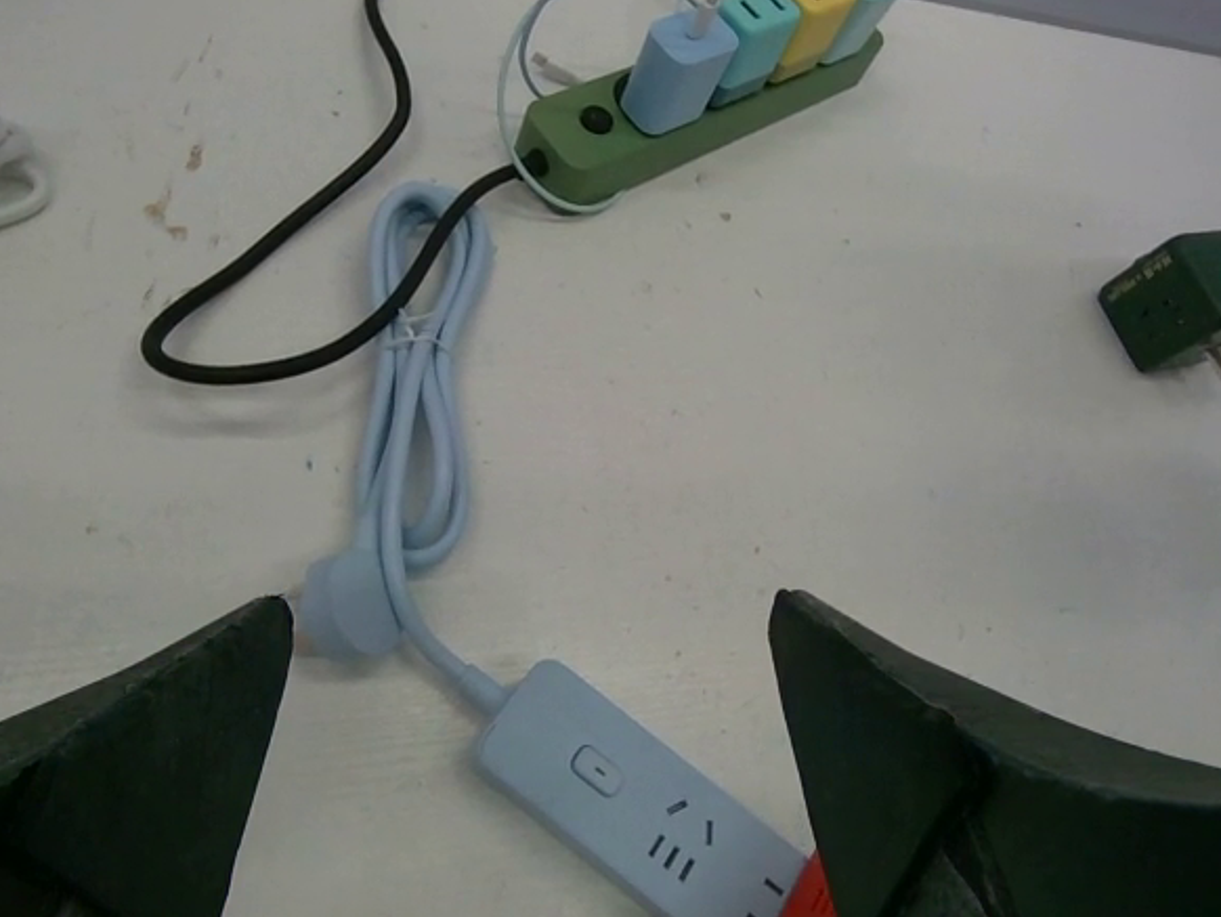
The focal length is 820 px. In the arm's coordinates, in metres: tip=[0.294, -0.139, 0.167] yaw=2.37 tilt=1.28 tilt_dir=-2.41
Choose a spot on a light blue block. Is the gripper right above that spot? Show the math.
Light blue block: at (678, 70)
Where the gripper would land: (444, 727)
Offset right in the image ≈ 0.076 m
Offset up in the image ≈ 0.271 m
Image right, in the arm's axes = (cos(yaw), sin(yaw)) = (cos(2.37), sin(2.37)) = (-0.717, 0.697)
Image up, in the arm's axes = (-sin(yaw), cos(yaw)) = (-0.697, -0.717)
Move = offset right * image right + offset up * image up = 0.076 * (-0.717, 0.697) + 0.271 * (-0.697, -0.717) = (-0.243, -0.141) m
Target = tip + move = (0.294, -0.139) + (-0.243, -0.141) = (0.051, -0.280) m
Length of the move = sqrt((-0.243)^2 + (-0.141)^2) = 0.281 m
Lined up (within 0.02 m)? 0.281 >= 0.02, so no
